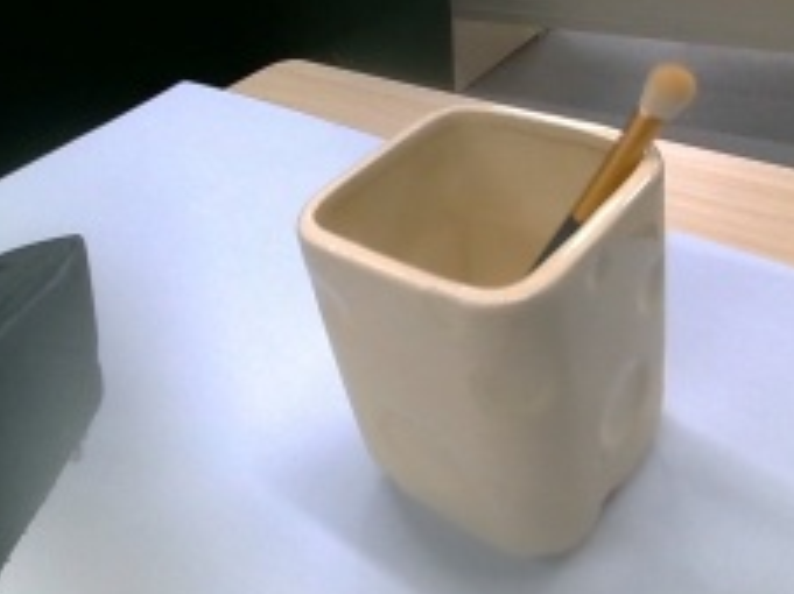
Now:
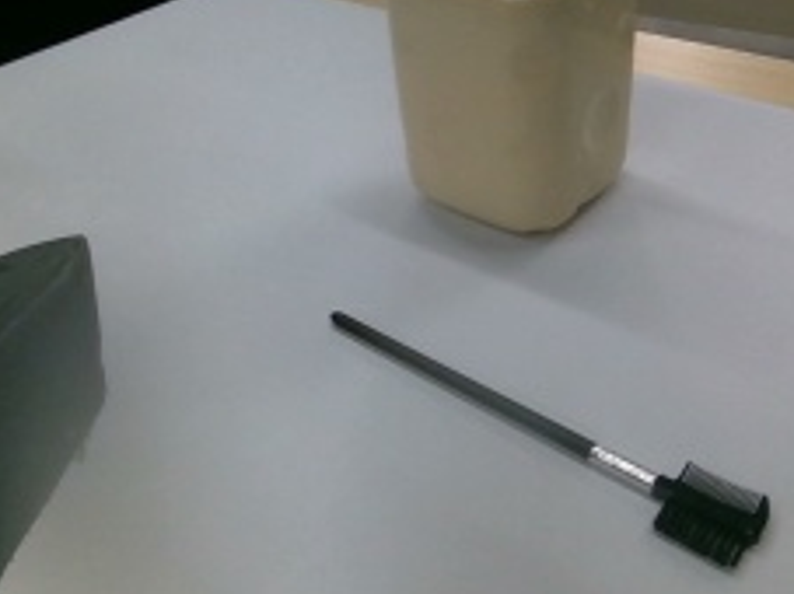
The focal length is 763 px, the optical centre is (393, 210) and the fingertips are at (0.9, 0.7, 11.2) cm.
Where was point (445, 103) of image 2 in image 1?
[398, 399]
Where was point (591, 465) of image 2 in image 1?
out of view
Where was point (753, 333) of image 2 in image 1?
out of view
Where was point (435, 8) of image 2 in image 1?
[369, 293]
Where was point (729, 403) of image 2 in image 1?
out of view
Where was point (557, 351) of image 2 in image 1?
out of view
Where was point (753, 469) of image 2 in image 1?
out of view
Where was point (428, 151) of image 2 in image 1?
[386, 445]
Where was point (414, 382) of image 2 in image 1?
out of view
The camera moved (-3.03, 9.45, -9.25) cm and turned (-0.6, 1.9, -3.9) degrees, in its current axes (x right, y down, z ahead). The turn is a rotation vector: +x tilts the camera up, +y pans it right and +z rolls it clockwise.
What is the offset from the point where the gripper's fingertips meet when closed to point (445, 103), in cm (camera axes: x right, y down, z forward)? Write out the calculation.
Same point in image 1: (398, 399)
Lens distortion: small
Without the rotation = (398, 399) rotated by (0.6, -1.9, 3.9) degrees = (360, 390)
Parallax in y = 390 - 103 = 287 px
Pixels from centre = 390 - 210 = 180 px
Depth = (focal length × move down - pixels from centre × move ahead) / parallax = (763 × 9.45 - 180 × (-9.25)) / 287 = (7210.35 - (-1665)) / 287 = 8875.35 / 287 = 30.9 cm
Right of the camera = (x - centre x) × depth / focal length = (445 - 393) × 30.9 / 763 = 2.1 cm
Down from the camera = (y - centre y) × depth / focal length = (103 - 210) × 30.9 / 763 = -4.3 cm
Offset = (right, down, depth) - fingertips = (2.1, -4.3, 30.9) - (0.9, 0.7, 11.2) = (1.2, -5.0, 19.7) cm
If I closed now, would that point be between the fingertips? no
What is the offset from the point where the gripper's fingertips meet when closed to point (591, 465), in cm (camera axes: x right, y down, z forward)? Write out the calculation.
Same point in image 1: out of view, so can't triangulate
Depth by eye ≈ 23.2 cm
Right of the camera = (x - centre x) × depth / focal length = (591 - 393) × 23.2 / 763 = 6.0 cm
Down from the camera = (y - centre y) × depth / focal length = (465 - 210) × 23.2 / 763 = 7.8 cm
Offset = (right, down, depth) - fingertips = (6.0, 7.8, 23.2) - (0.9, 0.7, 11.2) = (5.1, 7.1, 12.0) cm
If I closed now, would that point be between the fingertips? no
